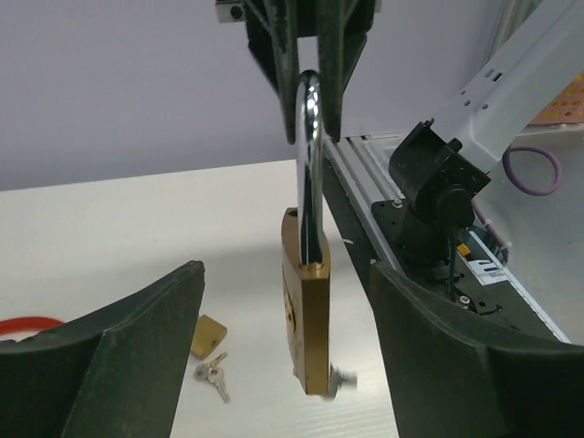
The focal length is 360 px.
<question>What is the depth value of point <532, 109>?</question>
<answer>305 mm or so.</answer>
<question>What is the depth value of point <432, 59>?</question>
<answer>612 mm or so.</answer>
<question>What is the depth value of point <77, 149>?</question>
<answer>597 mm or so.</answer>
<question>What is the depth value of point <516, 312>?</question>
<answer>361 mm or so.</answer>
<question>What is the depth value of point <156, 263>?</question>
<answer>431 mm or so.</answer>
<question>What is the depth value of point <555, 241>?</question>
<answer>446 mm or so.</answer>
